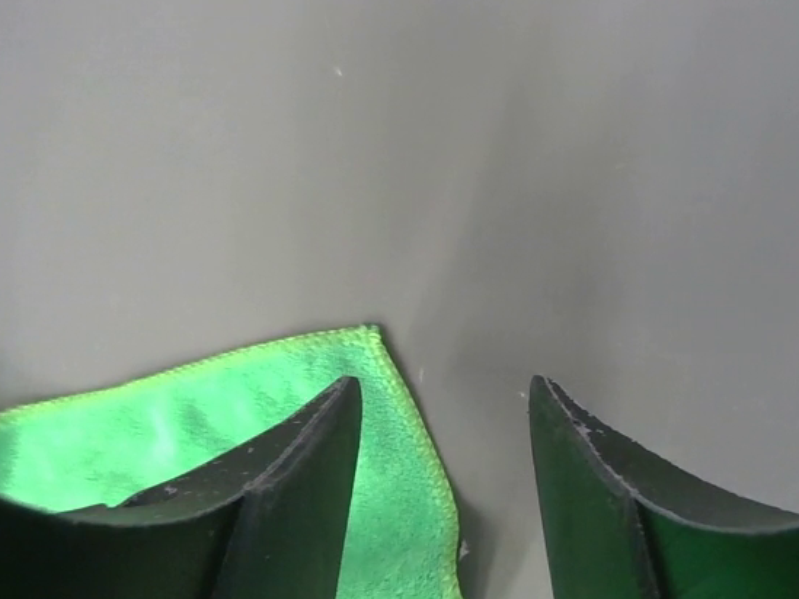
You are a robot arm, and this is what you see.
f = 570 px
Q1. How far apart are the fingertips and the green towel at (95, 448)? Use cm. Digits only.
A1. 14.4

